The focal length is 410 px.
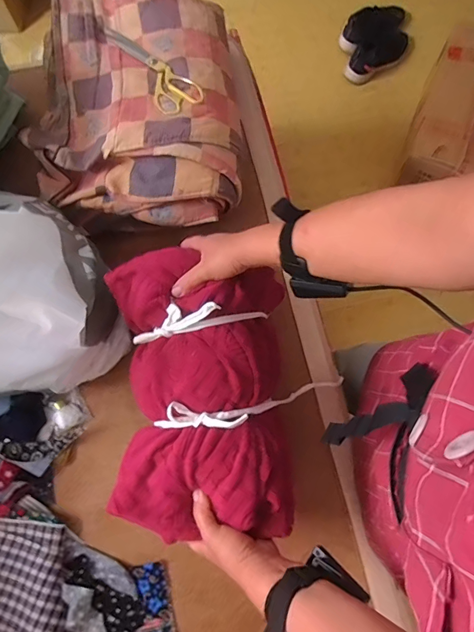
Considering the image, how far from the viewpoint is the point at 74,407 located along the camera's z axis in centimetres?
66.2

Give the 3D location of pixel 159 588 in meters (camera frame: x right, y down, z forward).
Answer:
(-0.117, 0.413, 0.615)

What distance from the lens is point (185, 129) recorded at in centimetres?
62.0

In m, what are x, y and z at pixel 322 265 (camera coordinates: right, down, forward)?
(0.087, -0.052, 0.415)

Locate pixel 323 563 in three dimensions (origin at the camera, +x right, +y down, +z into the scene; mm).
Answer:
(92, 265, 435)

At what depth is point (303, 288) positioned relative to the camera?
0.482 metres

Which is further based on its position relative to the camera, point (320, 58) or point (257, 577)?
point (320, 58)

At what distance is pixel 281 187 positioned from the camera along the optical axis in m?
0.793

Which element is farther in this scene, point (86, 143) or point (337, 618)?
point (86, 143)

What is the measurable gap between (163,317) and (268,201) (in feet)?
1.207

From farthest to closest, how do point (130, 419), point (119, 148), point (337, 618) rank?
point (130, 419) → point (119, 148) → point (337, 618)

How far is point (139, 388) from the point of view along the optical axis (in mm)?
524

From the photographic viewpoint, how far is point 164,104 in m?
0.656

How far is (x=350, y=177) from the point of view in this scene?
1.341 m

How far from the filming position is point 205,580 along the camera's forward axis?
24.88 inches

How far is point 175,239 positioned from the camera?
76.7cm

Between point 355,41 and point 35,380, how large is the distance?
1515 mm

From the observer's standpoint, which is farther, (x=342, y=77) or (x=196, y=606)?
(x=342, y=77)

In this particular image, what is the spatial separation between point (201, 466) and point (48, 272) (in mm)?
326

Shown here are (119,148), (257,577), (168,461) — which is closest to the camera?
(257,577)

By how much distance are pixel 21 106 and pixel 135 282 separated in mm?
498

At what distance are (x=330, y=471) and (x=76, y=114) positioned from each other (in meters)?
0.743

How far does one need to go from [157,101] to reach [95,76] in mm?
129
